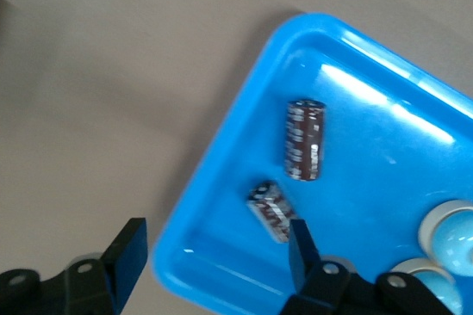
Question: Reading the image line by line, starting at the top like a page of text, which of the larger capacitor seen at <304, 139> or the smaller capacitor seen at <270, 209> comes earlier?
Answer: The larger capacitor

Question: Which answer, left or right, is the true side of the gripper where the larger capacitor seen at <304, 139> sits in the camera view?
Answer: Right

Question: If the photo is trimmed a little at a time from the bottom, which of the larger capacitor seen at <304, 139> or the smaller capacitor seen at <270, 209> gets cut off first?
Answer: The smaller capacitor

